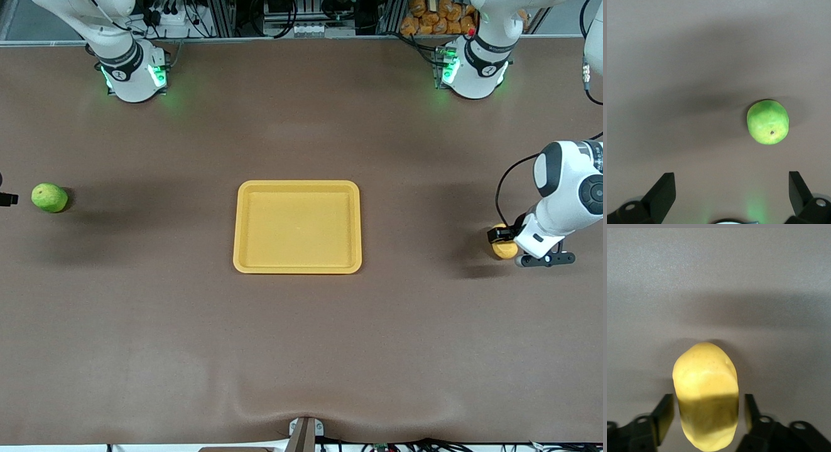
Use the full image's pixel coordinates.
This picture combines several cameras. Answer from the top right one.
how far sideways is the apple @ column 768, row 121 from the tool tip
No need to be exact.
right: 5 cm
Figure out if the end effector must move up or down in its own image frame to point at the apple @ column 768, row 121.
up
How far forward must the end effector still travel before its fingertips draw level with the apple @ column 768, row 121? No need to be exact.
roughly 17 cm
